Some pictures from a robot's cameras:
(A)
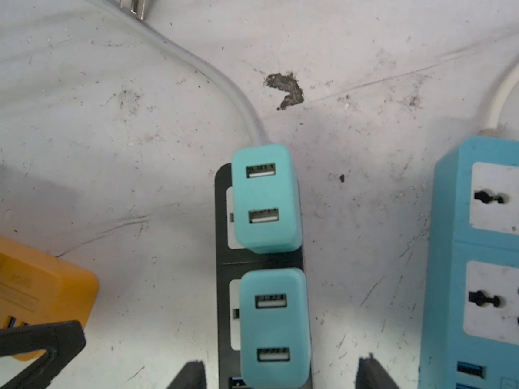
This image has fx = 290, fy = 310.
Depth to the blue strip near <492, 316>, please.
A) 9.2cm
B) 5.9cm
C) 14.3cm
C
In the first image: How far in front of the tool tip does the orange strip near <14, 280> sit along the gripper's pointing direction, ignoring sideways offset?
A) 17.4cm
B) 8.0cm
B
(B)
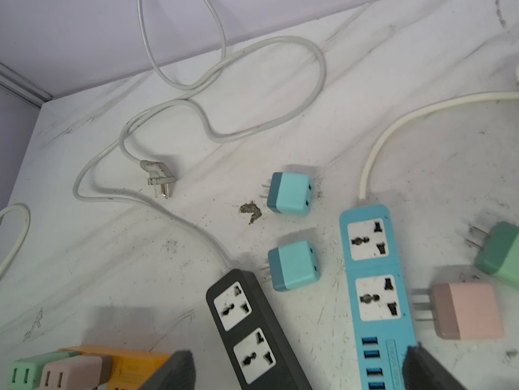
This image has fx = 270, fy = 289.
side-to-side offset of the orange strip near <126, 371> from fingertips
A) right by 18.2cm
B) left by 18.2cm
B
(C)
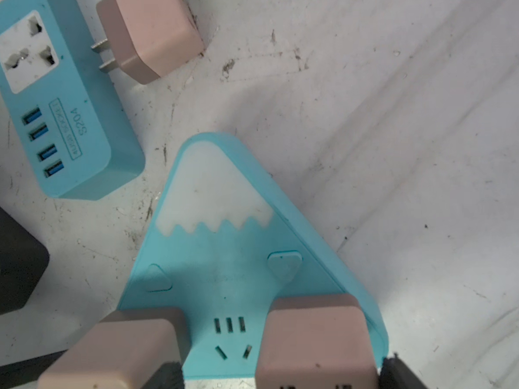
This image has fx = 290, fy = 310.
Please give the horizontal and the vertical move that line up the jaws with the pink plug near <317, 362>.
right by 1.4cm, up by 0.3cm
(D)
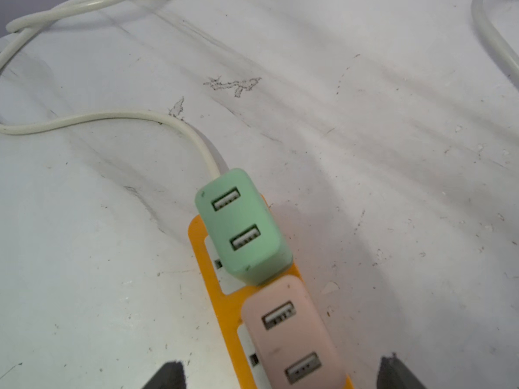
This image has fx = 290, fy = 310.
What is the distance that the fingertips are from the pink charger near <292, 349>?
1.1cm
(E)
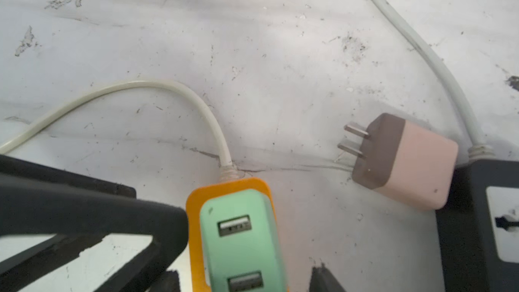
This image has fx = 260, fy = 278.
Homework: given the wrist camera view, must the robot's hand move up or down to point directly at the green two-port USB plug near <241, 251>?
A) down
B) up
B
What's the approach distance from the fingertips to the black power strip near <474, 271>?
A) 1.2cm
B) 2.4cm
B
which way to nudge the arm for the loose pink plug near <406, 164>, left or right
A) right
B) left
A
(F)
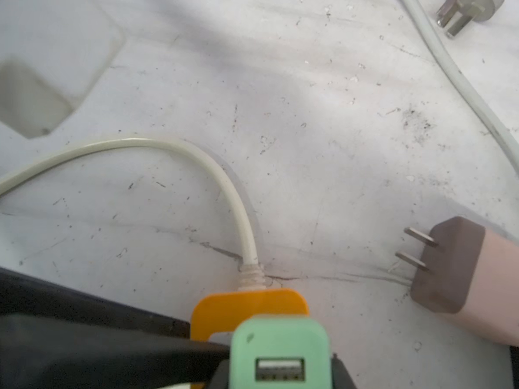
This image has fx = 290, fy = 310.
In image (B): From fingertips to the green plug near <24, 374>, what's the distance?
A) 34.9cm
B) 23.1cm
A
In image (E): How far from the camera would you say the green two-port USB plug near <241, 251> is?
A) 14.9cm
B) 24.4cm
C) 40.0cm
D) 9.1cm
D
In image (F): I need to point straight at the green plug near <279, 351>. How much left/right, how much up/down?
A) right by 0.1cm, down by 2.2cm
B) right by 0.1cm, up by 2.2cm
B
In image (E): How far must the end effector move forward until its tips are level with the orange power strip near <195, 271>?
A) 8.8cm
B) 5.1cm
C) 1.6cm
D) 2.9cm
D
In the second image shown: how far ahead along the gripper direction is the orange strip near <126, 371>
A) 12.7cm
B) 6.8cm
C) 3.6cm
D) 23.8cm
A
